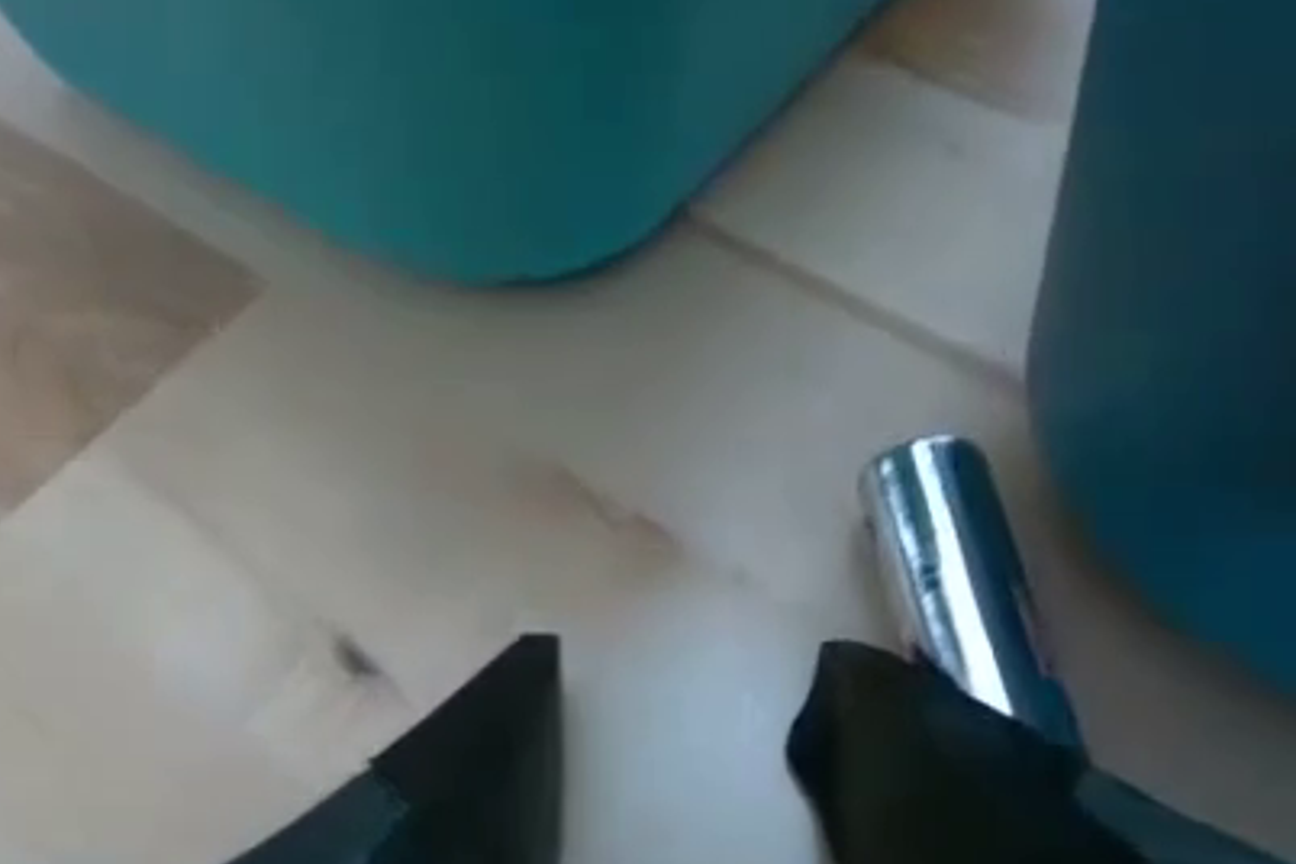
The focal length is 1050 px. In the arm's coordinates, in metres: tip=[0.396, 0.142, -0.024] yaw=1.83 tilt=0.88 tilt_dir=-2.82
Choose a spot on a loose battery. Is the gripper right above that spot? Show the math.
Loose battery: at (962, 591)
Where the gripper would land: (689, 686)
Gap right in the picture: about 0.021 m
Gap up in the picture: about -0.002 m
Picture right, in the arm's axes = (cos(yaw), sin(yaw)) = (cos(1.83), sin(1.83)) = (-0.256, 0.967)
Picture up, in the arm's axes = (-sin(yaw), cos(yaw)) = (-0.967, -0.256)
Move = gap right * picture right + gap up * picture up = 0.021 * (-0.256, 0.967) + (-0.002) * (-0.967, -0.256) = (-0.003, 0.021) m
Goal = tip + move = (0.396, 0.142) + (-0.003, 0.021) = (0.393, 0.163) m
Distance to move = sqrt((-0.003)^2 + 0.021^2) = 0.021 m
Lined up (within 0.02 m)? 0.021 >= 0.02, so no
